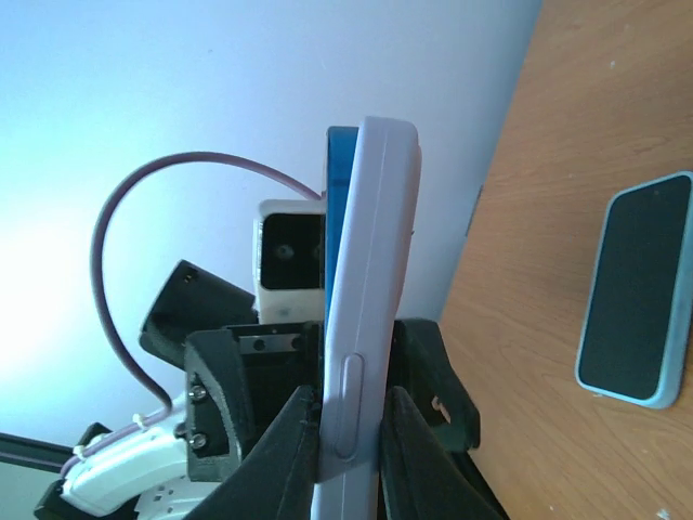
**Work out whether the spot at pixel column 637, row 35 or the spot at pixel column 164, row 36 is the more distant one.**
the spot at pixel column 164, row 36

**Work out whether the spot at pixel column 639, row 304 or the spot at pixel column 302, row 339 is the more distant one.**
the spot at pixel column 639, row 304

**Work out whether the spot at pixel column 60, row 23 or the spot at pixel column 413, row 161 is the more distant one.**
the spot at pixel column 60, row 23

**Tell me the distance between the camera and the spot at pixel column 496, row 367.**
44.6 centimetres

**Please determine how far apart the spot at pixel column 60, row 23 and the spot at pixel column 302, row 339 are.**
68.3 centimetres

